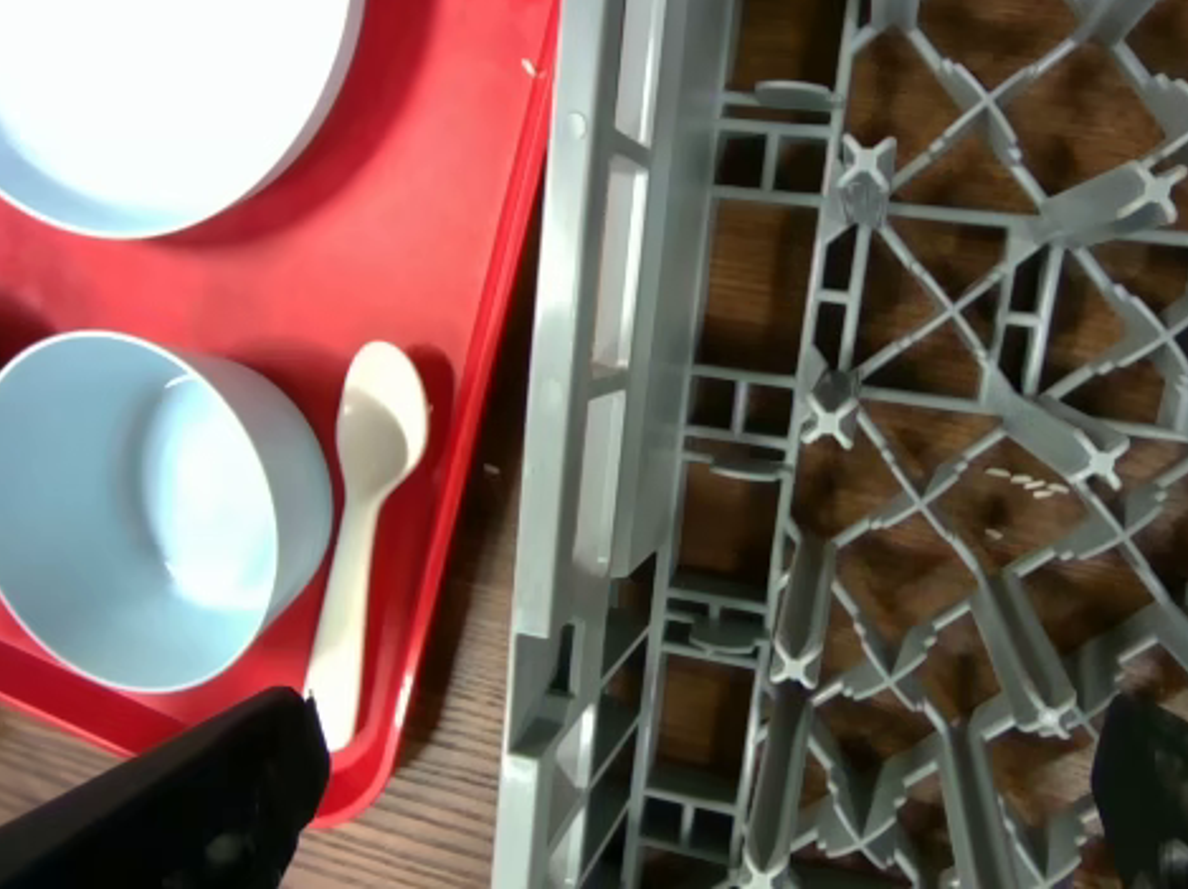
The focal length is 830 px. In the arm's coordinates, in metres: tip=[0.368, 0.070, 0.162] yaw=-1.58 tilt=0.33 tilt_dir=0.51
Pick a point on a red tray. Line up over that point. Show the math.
Red tray: pixel (363, 254)
Where the gripper would land: (790, 476)
Gap right in the image ~ -0.148 m
Gap up in the image ~ 0.068 m
Image right, in the arm's axes = (cos(yaw), sin(yaw)) = (cos(-1.58), sin(-1.58)) = (-0.009, -1.000)
Image up, in the arm's axes = (-sin(yaw), cos(yaw)) = (1.000, -0.009)
Move = gap right * image right + gap up * image up = -0.148 * (-0.009, -1.000) + 0.068 * (1.000, -0.009) = (0.069, 0.147) m
Target = tip + move = (0.368, 0.070) + (0.069, 0.147) = (0.437, 0.217) m
Distance to move = sqrt(0.069**2 + 0.147**2) = 0.162 m
Lined up already (within 0.02 m)? 0.162 >= 0.02, so no
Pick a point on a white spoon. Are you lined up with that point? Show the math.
White spoon: pixel (381, 411)
Where the gripper would land: (790, 476)
Gap right in the image ~ -0.139 m
Gap up in the image ~ 0.015 m
Image right, in the arm's axes = (cos(yaw), sin(yaw)) = (cos(-1.58), sin(-1.58)) = (-0.009, -1.000)
Image up, in the arm's axes = (-sin(yaw), cos(yaw)) = (1.000, -0.009)
Move = gap right * image right + gap up * image up = -0.139 * (-0.009, -1.000) + 0.015 * (1.000, -0.009) = (0.016, 0.139) m
Target = tip + move = (0.368, 0.070) + (0.016, 0.139) = (0.384, 0.209) m
Distance to move = sqrt(0.016**2 + 0.139**2) = 0.140 m
Lined up (within 0.02 m)? 0.140 >= 0.02, so no
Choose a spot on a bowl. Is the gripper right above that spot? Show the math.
Bowl: pixel (148, 487)
Where the gripper would land: (790, 476)
Gap right in the image ~ -0.242 m
Gap up in the image ~ -0.017 m
Image right, in the arm's axes = (cos(yaw), sin(yaw)) = (cos(-1.58), sin(-1.58)) = (-0.009, -1.000)
Image up, in the arm's axes = (-sin(yaw), cos(yaw)) = (1.000, -0.009)
Move = gap right * image right + gap up * image up = -0.242 * (-0.009, -1.000) + (-0.017) * (1.000, -0.009) = (-0.015, 0.242) m
Target = tip + move = (0.368, 0.070) + (-0.015, 0.242) = (0.353, 0.312) m
Distance to move = sqrt((-0.015)**2 + 0.242**2) = 0.242 m
Lined up (within 0.02 m)? 0.242 >= 0.02, so no
